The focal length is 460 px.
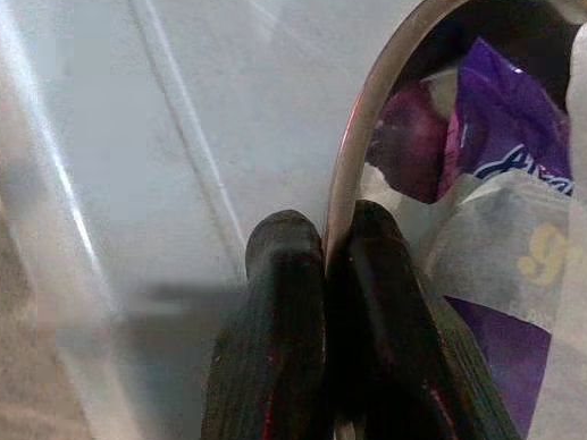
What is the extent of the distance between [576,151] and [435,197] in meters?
0.04

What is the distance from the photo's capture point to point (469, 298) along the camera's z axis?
0.364ft

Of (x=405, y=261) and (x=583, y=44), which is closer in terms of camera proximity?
(x=405, y=261)

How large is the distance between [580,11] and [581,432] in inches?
4.24

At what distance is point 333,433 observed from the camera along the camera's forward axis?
0.215ft

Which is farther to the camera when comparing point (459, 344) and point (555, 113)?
point (555, 113)

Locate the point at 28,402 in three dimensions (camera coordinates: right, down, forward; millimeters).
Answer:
(-385, 264, 683)

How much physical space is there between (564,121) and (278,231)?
0.10 meters

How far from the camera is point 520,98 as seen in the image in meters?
0.12

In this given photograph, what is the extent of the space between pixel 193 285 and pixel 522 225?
8.5 cm

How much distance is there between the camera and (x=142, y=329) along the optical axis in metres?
0.11

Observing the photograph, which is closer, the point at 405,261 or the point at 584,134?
the point at 405,261

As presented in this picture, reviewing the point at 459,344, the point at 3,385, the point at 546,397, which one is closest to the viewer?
the point at 459,344

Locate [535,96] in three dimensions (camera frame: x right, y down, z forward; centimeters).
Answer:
(6.6, -3.4, 12.5)

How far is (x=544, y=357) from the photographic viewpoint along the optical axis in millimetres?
110

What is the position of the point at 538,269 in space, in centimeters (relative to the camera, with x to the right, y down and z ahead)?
(6.1, 1.2, 11.5)

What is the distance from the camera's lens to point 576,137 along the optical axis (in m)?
0.13

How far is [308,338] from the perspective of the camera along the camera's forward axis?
0.199ft

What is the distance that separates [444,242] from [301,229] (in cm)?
5.0

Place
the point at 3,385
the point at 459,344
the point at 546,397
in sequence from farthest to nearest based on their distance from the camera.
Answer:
the point at 3,385 → the point at 546,397 → the point at 459,344

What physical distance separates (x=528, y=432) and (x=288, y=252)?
69mm

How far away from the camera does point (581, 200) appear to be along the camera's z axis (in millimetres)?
125

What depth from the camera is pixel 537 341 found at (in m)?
0.11
